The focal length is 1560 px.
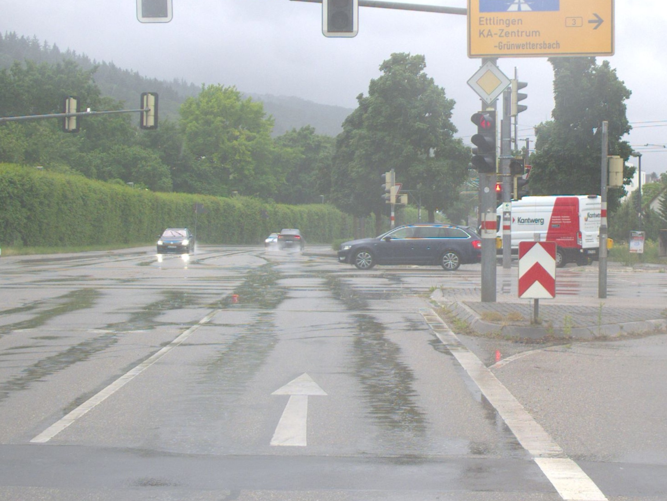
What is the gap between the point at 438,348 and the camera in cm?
1851

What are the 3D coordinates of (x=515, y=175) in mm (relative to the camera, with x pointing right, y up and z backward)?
(2419, 985, -20671)

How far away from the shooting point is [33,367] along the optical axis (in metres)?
15.9

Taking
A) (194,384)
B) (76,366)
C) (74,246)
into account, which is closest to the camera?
(194,384)

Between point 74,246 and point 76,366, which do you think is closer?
point 76,366

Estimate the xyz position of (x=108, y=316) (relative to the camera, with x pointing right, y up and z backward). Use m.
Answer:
(-3.39, -0.98, -23.52)

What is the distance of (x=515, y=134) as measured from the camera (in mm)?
20700

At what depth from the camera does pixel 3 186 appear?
7027cm

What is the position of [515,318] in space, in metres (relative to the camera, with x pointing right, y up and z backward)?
(2.46, -0.92, -21.10)

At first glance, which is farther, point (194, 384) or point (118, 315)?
point (118, 315)

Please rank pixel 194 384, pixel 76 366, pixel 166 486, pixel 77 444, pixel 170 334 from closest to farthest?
pixel 166 486, pixel 77 444, pixel 194 384, pixel 76 366, pixel 170 334

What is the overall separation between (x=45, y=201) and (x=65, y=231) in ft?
14.1

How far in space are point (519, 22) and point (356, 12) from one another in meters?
2.90

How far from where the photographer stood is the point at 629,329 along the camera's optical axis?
823 inches

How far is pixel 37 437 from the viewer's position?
35.1ft

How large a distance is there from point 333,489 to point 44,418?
358 centimetres

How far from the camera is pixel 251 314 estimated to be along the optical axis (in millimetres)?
23958

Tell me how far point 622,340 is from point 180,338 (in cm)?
589

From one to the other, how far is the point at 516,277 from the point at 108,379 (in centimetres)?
773

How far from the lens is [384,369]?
2075 centimetres

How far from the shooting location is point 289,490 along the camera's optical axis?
28.4 ft

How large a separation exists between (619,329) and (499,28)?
8634 mm

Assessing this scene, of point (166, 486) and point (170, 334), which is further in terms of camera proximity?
point (170, 334)
